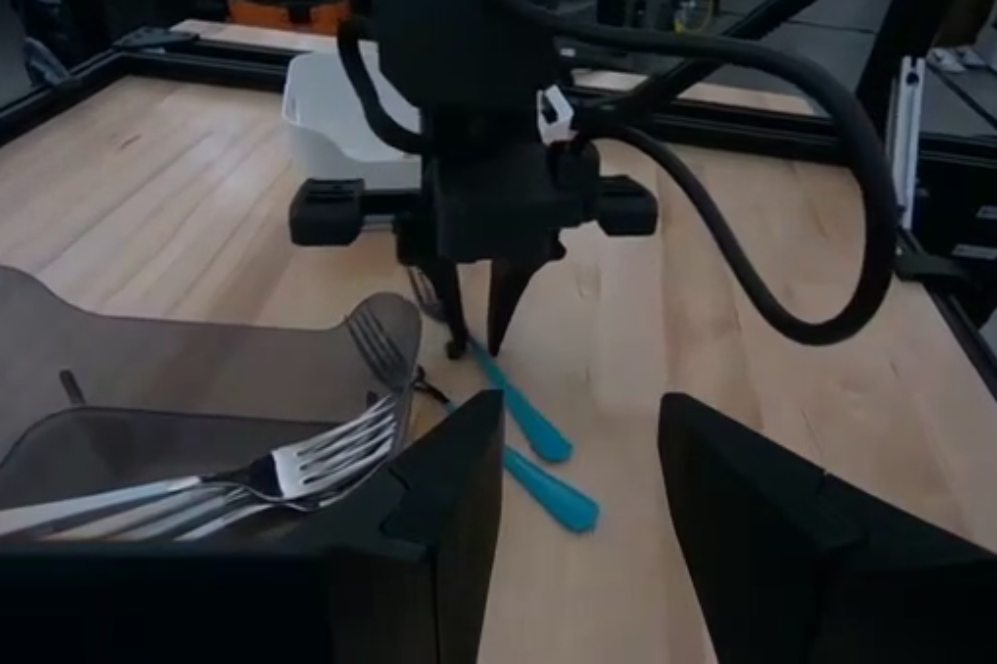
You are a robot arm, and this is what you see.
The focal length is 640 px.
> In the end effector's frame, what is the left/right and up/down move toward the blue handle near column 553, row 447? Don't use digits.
zero centimetres left; eleven centimetres down
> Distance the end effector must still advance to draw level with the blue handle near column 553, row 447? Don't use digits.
eighteen centimetres
